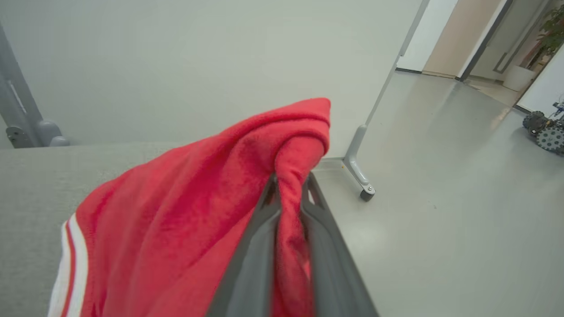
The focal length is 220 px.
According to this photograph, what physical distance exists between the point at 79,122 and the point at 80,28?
0.215m

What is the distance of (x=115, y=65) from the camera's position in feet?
1.526

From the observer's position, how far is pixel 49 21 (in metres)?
0.379

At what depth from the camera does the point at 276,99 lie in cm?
65.2

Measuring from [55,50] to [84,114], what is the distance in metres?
0.147

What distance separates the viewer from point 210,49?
507 mm

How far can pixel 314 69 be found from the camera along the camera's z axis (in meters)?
0.618

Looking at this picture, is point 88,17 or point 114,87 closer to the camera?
point 88,17

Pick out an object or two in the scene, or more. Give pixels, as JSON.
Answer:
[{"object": "garment", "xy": [184, 221]}, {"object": "caster", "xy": [367, 195]}]

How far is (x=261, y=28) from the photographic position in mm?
513

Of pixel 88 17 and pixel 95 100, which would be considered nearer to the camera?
pixel 88 17

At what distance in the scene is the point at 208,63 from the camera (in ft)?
1.730

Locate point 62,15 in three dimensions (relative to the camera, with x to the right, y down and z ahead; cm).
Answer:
(-40.6, -26.4, 38.1)

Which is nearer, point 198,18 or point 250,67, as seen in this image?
point 198,18

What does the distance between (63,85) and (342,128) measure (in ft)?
2.574

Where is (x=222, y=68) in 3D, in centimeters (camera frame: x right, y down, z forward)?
(-14.7, -22.3, 54.5)

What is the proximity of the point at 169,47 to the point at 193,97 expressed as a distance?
128mm

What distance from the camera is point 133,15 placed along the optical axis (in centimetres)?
41.8
